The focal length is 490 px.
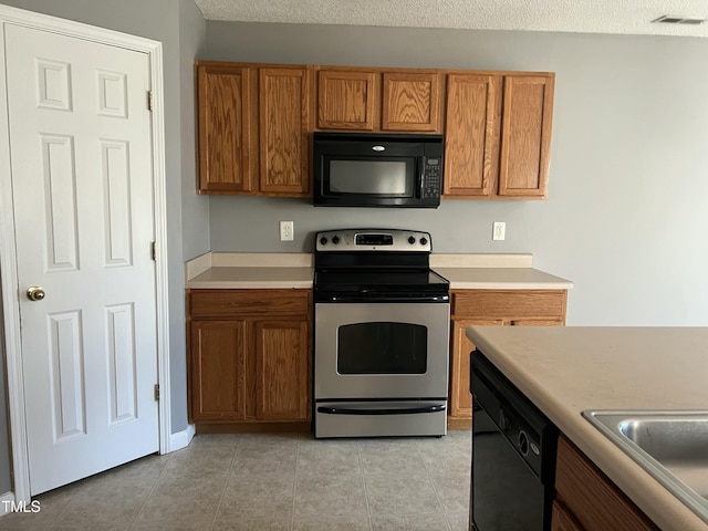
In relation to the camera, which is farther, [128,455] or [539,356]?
[128,455]

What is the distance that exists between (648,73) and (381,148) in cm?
190

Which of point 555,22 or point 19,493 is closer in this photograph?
point 19,493

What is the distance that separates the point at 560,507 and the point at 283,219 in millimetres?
2482

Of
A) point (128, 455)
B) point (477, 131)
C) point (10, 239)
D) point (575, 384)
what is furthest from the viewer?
point (477, 131)

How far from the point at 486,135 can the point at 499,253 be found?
0.82 meters

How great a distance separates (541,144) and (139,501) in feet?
9.23

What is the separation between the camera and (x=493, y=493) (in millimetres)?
1366

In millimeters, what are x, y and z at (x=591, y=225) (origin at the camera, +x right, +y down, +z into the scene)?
(1594, -271, 3314)

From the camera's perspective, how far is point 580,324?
132 inches

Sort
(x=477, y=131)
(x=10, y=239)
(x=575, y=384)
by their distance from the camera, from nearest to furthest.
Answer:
(x=575, y=384) → (x=10, y=239) → (x=477, y=131)

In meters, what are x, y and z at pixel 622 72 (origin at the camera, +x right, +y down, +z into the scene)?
(1.74, -1.25, 3.20)

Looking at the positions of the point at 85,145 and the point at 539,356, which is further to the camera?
the point at 85,145

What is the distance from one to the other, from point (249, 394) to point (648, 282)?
274cm

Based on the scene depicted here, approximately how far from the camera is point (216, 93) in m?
2.80

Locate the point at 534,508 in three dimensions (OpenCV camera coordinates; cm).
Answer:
(41, 55, 111)

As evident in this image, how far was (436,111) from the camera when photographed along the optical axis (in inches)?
113

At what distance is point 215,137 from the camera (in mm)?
2836

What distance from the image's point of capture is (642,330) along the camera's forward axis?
1.60 metres

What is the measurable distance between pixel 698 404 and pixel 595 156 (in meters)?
2.62

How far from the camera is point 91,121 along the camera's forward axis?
217 cm

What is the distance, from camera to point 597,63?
3.19m

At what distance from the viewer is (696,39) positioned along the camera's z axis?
3199 millimetres
